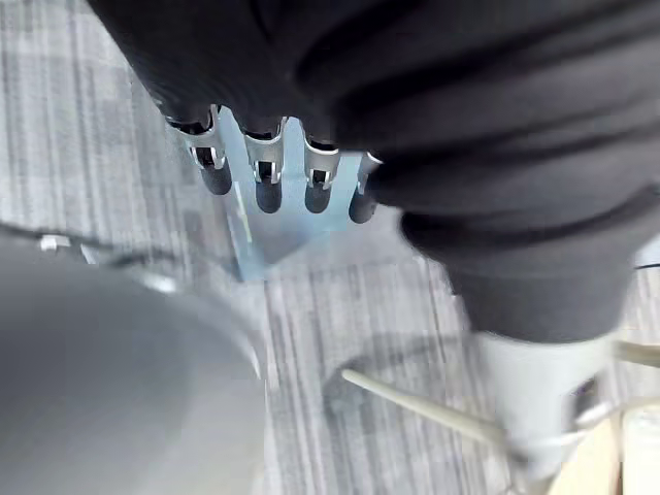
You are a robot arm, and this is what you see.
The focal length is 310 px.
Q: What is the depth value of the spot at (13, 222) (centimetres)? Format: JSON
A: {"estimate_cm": 47}
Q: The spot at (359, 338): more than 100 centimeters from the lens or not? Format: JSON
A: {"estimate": false}
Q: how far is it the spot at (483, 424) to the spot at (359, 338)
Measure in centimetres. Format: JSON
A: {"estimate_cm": 30}
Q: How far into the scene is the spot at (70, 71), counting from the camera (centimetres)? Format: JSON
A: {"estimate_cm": 52}
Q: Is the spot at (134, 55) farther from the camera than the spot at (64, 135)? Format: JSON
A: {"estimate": false}
